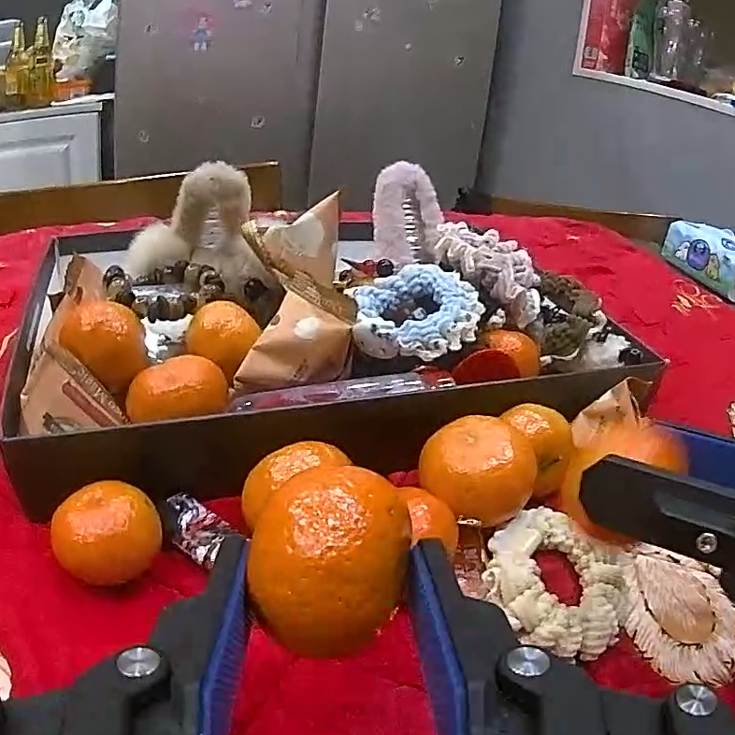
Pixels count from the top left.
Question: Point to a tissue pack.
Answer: (715, 258)

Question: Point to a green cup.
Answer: not in this picture

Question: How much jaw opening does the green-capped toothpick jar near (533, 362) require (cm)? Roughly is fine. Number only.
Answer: not in view

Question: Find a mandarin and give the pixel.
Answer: (328, 554)

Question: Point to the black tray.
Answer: (332, 430)

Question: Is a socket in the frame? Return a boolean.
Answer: false

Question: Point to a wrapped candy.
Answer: (197, 529)

